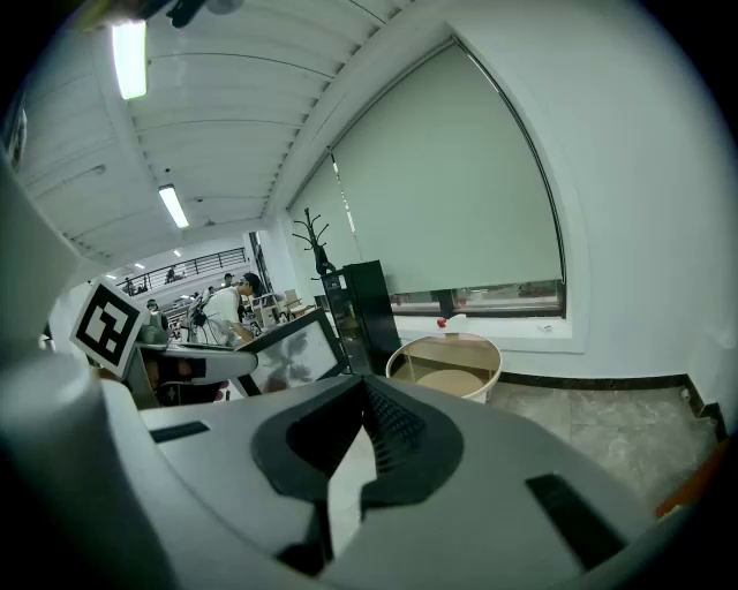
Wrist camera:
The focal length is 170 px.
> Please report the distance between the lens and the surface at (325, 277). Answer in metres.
Somewhere near 1.48 meters.
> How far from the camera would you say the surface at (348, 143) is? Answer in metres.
Approximately 1.57 meters.
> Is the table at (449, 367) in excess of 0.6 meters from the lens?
Yes
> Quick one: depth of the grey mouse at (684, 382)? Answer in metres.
I can't answer that: there isn't a grey mouse in the photo.
